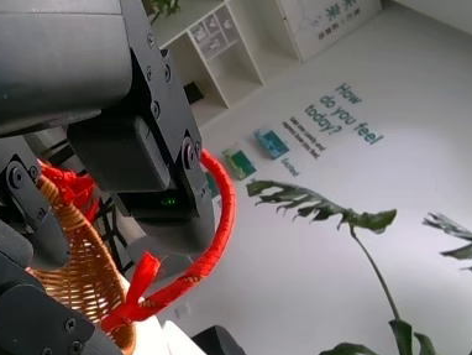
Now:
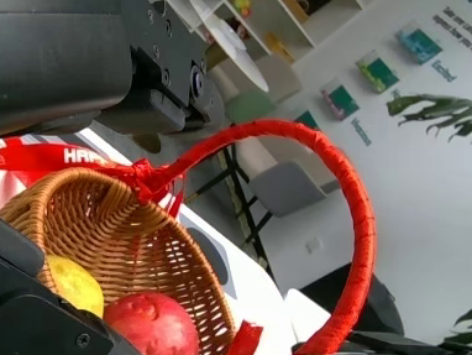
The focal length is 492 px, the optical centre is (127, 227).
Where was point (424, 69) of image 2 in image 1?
[275, 164]
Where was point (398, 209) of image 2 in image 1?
[253, 281]
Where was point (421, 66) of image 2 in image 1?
[274, 161]
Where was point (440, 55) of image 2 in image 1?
[287, 153]
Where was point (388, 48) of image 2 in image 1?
[248, 143]
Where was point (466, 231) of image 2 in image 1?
[306, 302]
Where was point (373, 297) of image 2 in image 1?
out of view
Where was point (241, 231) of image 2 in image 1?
hidden
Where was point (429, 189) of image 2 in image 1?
[278, 265]
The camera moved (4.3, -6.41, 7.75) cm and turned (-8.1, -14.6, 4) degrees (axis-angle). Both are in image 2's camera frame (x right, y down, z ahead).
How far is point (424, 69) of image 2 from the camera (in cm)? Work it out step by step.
Match in image 1: (275, 164)
Lens distortion: small
Without the rotation = (275, 164) rotated by (8.1, 14.6, -4) degrees = (426, 62)
Parallax in y = 62 − 69 = -7 px, too small to triangulate
Depth ≈ 288.0 cm
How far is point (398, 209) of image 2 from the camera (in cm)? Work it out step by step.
Match in image 1: (253, 281)
Lens distortion: small
Without the rotation = (253, 281) rotated by (8.1, 14.6, -4) degrees = (400, 198)
Parallax in y = 198 − 209 = -11 px
Pixels from centre = 198 − 227 = -29 px
Depth = (focal length × move down − pixels from centre × move ahead) / parallax = (492 × (-6.41) − (-29) × 7.75) / (-11) = (-3153.72 − (-224.75)) / (-11) = -2928.97 / (-11) = 266.3 cm
